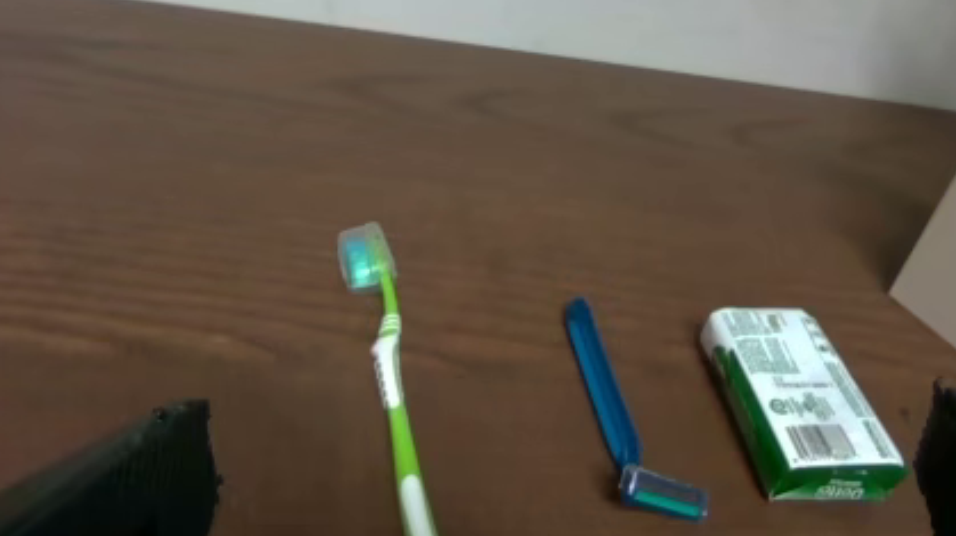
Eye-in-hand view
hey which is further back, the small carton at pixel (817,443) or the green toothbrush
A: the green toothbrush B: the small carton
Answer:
A
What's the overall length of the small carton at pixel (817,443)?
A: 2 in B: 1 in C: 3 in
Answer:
C
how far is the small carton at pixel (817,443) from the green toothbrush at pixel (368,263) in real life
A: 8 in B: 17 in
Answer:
A
